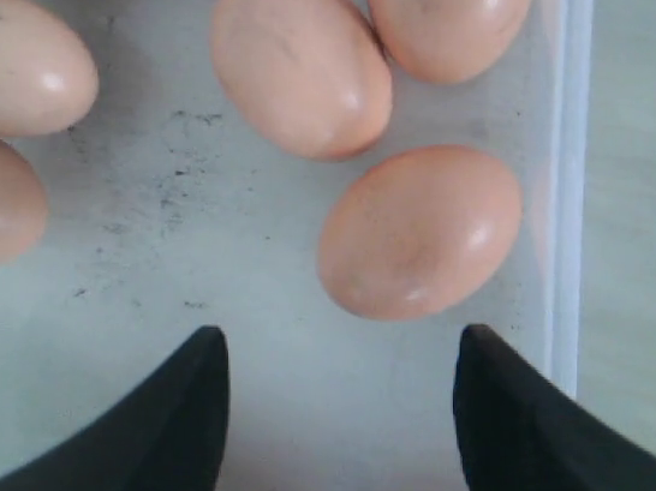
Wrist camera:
Q1. Next: the point at 385,439 or the point at 632,330, which is closer to the camera? Use a full sentence.
A1. Looking at the point at 385,439 and the point at 632,330, what sits nearer the lens is the point at 632,330.

Q2. Tell me the distance between the point at 612,447 and the point at 150,69. Roughly is fine. Use a full sentence.
A2. The point at 612,447 and the point at 150,69 sit about 18 centimetres from each other.

Q3. How far apart are the point at 194,287 and the point at 632,330 in real space, point to point? Roughly is fine. Use a full sentence.
A3. The 3D distance between the point at 194,287 and the point at 632,330 comes to 14 centimetres.

Q4. Which one is more in the foreground, the point at 194,287 or the point at 612,447? Use a full sentence.
A4. Looking at the point at 194,287 and the point at 612,447, the camera sits closer to the point at 612,447.

Q5. What's the depth of the point at 232,145 in this frame? Roughly is fine. Use a full sentence.
A5. The distance from the camera to the point at 232,145 is 20 centimetres.

